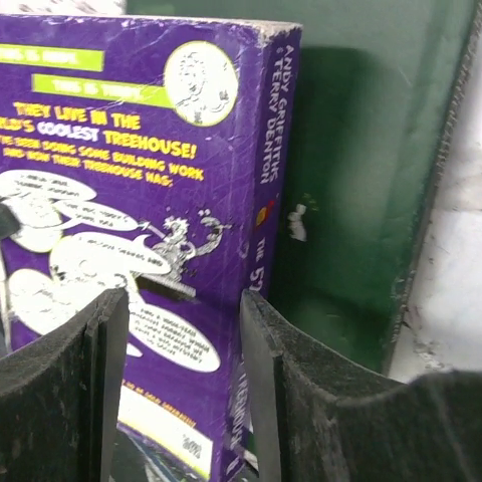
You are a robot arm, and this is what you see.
If a grasp were aimed at the exact centre of this view, on which side of the purple book at <111, 117> would the gripper close, right or left?
A) left
B) right
B
Which of the gripper's sides, right or left, faces the dark green book at <386, 47> from the wrist camera's view?
A) right
B) left
A
Asked which side of the dark green book at <386, 47> the purple book at <111, 117> is on, which answer would be the truth, right or left?
A) left
B) right
A
